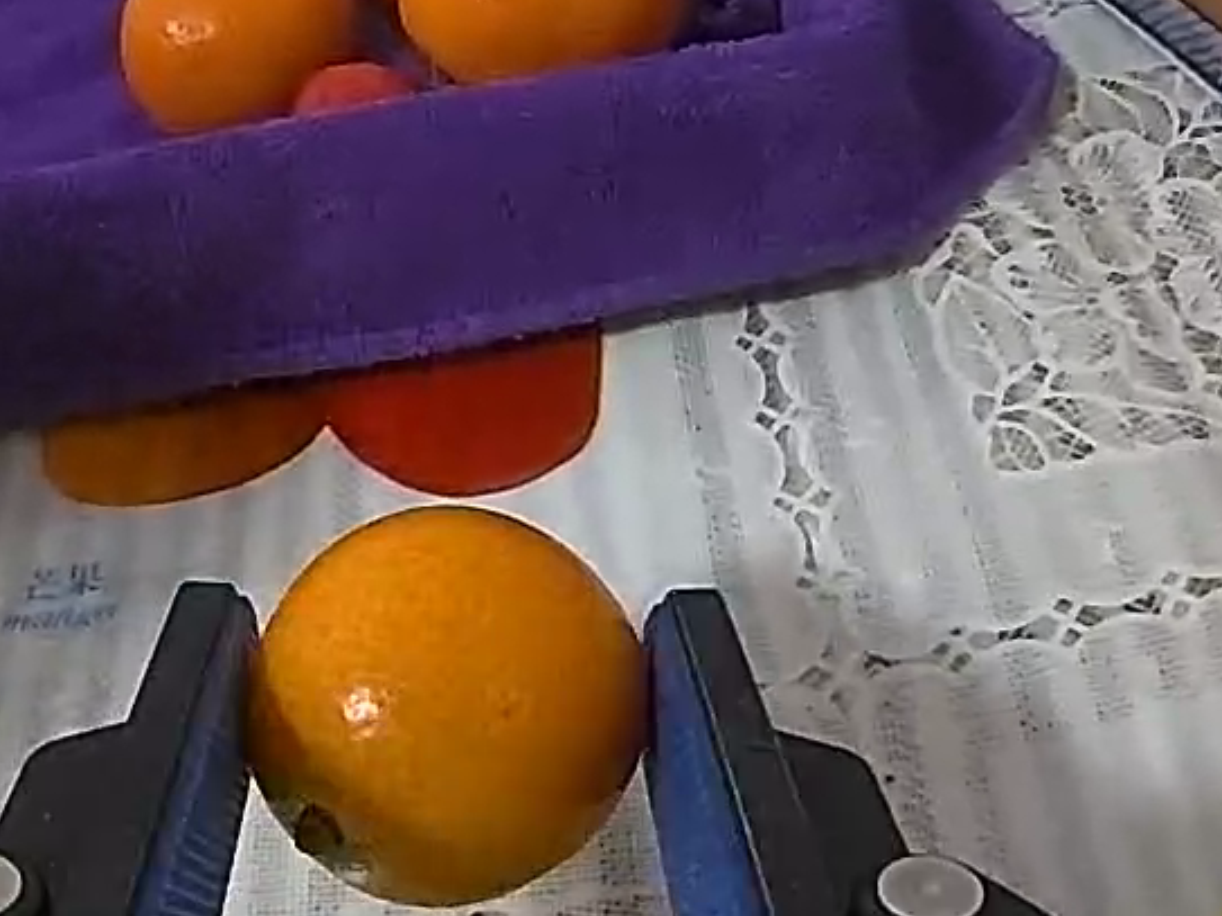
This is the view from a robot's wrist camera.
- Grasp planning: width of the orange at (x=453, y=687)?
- Roughly 1.3in
